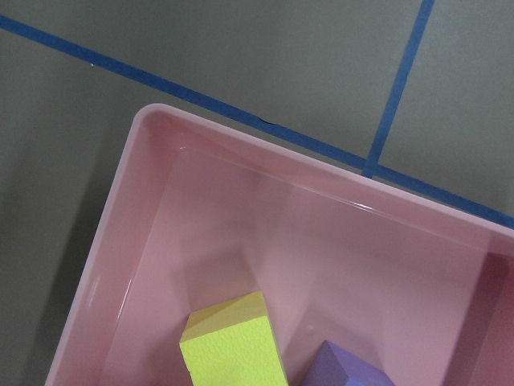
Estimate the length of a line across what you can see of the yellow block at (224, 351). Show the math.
Actual size ≈ 6.1 cm
Edge pixels: (186, 362), (274, 337)
Size in pixels = √((274 - 186)² + (362 - 337)²) = 91 px
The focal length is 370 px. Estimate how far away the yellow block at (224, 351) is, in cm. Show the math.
Distance = focal length × actual size / size in pixels = 370 × 6.1 / 91 = 24.8 cm
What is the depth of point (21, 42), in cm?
30.1
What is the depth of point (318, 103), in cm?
31.4
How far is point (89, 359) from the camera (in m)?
0.262
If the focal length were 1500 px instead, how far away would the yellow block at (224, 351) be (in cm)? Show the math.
Distance = focal length × actual size / size in pixels = 1500 × 6.1 / 91 = 100.5 cm
